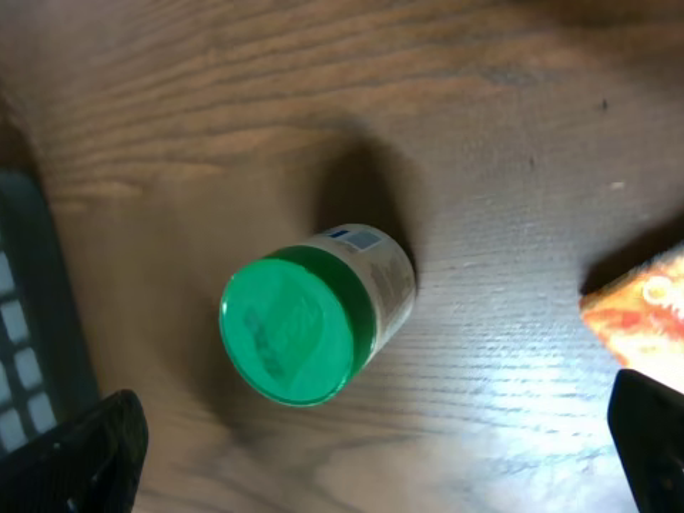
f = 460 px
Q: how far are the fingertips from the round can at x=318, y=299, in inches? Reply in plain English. The distance from the fingertips to the round can at x=318, y=299 is 4 inches.
